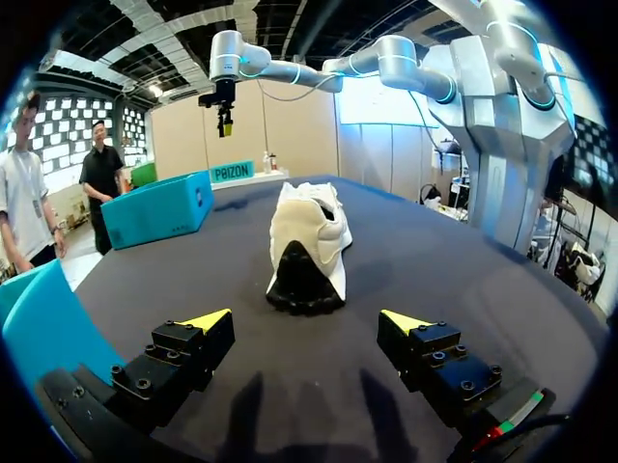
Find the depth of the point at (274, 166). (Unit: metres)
2.067m
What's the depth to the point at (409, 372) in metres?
0.065m
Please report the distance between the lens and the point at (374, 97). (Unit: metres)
1.668m
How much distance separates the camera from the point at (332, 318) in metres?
0.205m
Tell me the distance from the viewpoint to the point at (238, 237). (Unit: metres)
0.422m
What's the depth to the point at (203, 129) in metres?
2.018m
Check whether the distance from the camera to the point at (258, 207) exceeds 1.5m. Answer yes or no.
no
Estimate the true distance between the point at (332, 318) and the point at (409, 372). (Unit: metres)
0.144m
